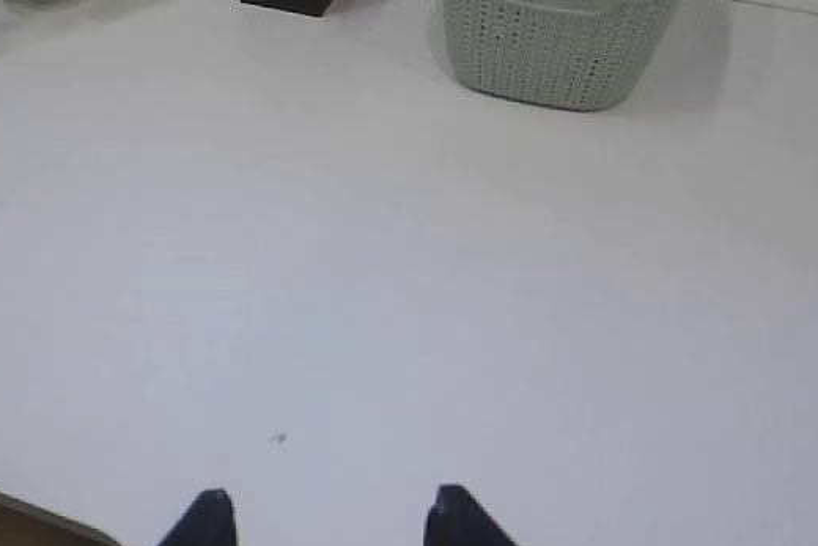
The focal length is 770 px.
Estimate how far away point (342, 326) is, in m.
0.422
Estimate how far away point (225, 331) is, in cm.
42.2
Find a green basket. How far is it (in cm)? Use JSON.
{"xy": [556, 54], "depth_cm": 49.4}
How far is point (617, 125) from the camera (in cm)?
52.1
